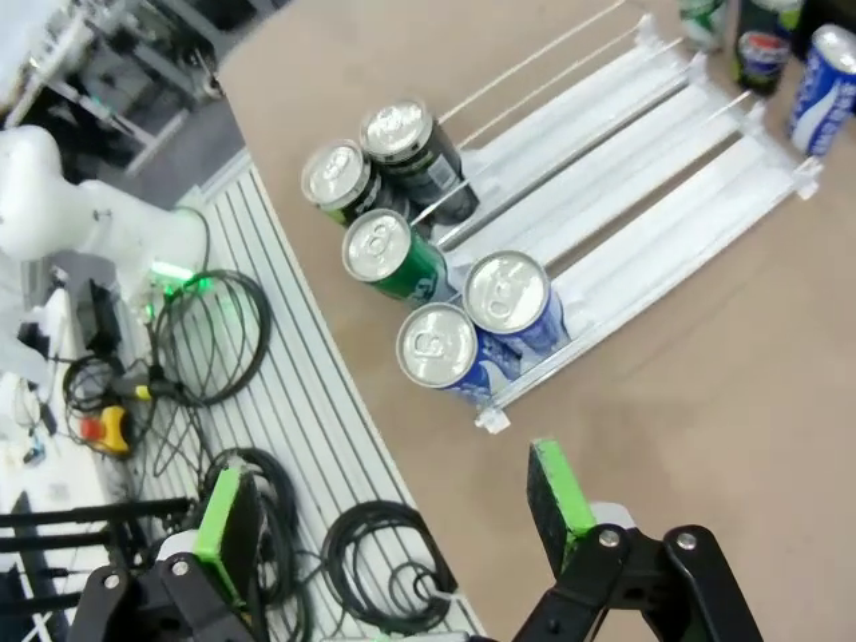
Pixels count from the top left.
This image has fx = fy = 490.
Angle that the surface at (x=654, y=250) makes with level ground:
1 degree
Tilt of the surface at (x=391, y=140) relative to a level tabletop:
3 degrees
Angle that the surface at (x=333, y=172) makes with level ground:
4 degrees
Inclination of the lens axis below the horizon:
65 degrees
